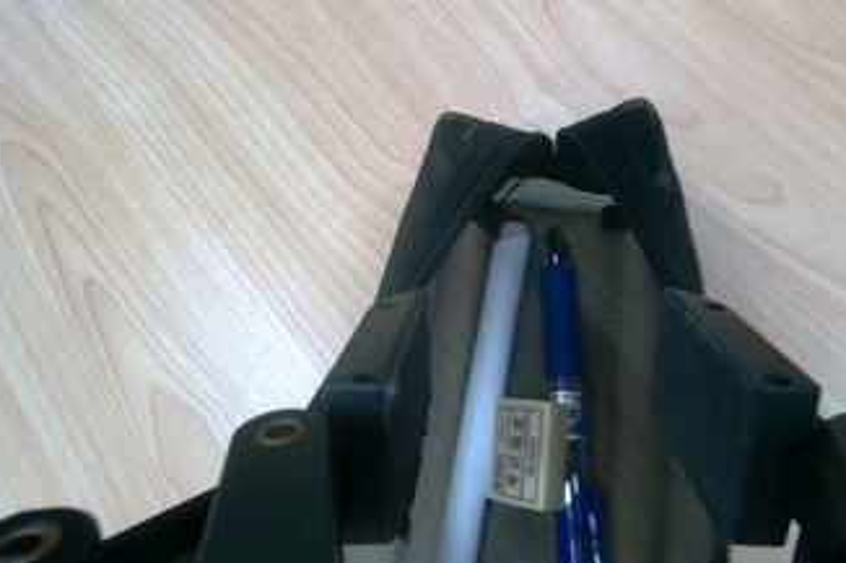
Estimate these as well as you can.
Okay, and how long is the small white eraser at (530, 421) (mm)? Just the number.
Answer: 33
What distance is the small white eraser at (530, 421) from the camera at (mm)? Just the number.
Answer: 176
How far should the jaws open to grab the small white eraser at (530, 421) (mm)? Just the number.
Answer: 23
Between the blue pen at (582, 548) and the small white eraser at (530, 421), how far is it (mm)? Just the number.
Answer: 42
